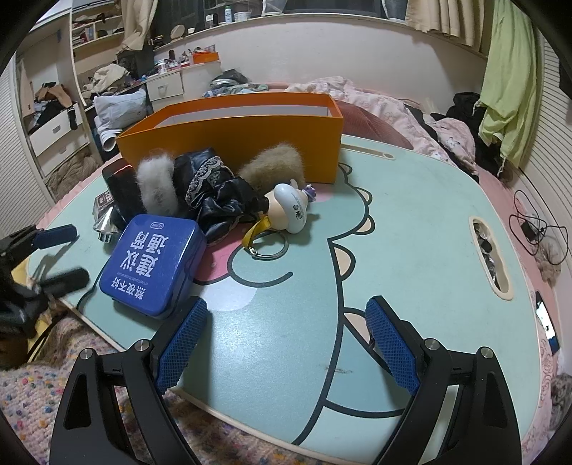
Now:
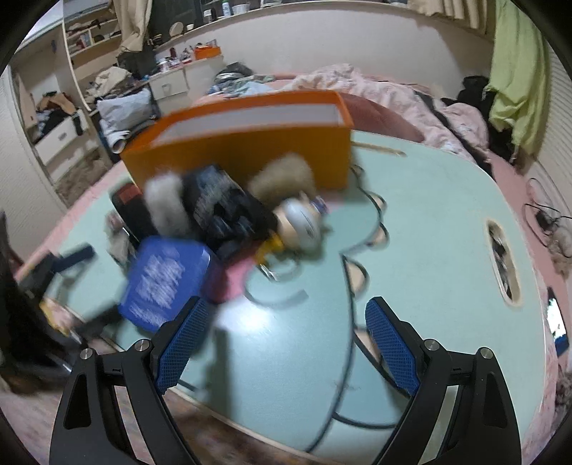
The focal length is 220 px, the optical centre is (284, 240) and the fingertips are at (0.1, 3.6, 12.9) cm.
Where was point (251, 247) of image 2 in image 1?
[239, 229]
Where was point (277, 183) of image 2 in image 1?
[269, 168]
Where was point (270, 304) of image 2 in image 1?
[256, 285]
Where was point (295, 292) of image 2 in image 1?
[283, 274]
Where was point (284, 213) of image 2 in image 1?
[274, 194]
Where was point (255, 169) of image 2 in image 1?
[247, 158]
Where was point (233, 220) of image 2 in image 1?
[224, 201]
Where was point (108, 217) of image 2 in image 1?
[97, 200]
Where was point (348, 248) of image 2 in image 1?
[337, 235]
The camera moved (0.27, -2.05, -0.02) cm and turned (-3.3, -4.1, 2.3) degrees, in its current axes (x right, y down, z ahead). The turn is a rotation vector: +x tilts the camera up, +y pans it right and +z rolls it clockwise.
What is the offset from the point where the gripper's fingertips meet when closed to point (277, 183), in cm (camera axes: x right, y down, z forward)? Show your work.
Match in image 1: (269, 168)
Lens distortion: small
With the camera's turn undone = (269, 168) rotated by (3.3, 4.1, -2.3) degrees = (281, 154)
Parallax in y = 154 - 183 = -29 px
Pixels from centre = 154 - 240 = -86 px
Depth = (focal length * move down - pixels from centre * move ahead) / parallax = (220 * (-2.05) - (-86) * (-0.02)) / (-29) = (-451 - 1.72) / (-29) = -452.72 / (-29) = 15.6 cm
Right of the camera = (x - centre x) * depth / focal length = (277 - 284) * 15.6 / 220 = -0.5 cm
Down from the camera = (y - centre y) * depth / focal length = (183 - 240) * 15.6 / 220 = -4.0 cm
From the fingertips = (right, down, depth) - fingertips = (-0.5, -4.0, 15.6) - (0.1, 3.6, 12.9) = (-0.6, -7.6, 2.7) cm
Would closing now pinch that exact spot? no
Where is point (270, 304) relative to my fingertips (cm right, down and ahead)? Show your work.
Match in image 1: (256, 285)
Lens distortion: small
With the camera's turn undone = (256, 285) rotated by (3.3, 4.1, -2.3) degrees = (274, 272)
Parallax in y = 272 - 304 = -32 px
Pixels from centre = 272 - 240 = 32 px
Depth = (focal length * move down - pixels from centre * move ahead) / parallax = (220 * (-2.05) - 32 * (-0.02)) / (-32) = (-451 - (-0.64)) / (-32) = -450.36 / (-32) = 14.1 cm
Right of the camera = (x - centre x) * depth / focal length = (270 - 284) * 14.1 / 220 = -0.9 cm
Down from the camera = (y - centre y) * depth / focal length = (304 - 240) * 14.1 / 220 = 4.1 cm
From the fingertips = (right, down, depth) - fingertips = (-0.9, 4.1, 14.1) - (0.1, 3.6, 12.9) = (-1.0, 0.5, 1.2) cm
Would closing now pinch that exact spot? maybe
